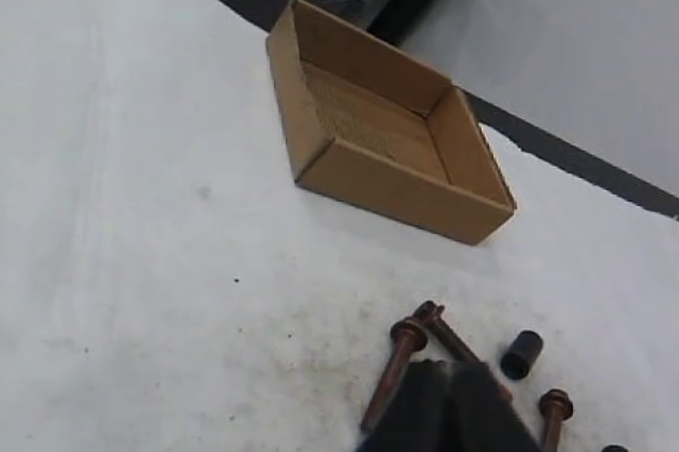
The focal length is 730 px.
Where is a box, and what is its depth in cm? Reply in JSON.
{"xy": [401, 180], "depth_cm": 44.2}
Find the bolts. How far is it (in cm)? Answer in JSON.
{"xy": [389, 368], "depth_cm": 36.3}
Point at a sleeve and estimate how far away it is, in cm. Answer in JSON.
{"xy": [522, 352], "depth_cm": 43.3}
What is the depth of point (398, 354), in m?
0.372
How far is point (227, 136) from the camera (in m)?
0.411
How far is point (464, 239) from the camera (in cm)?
50.5
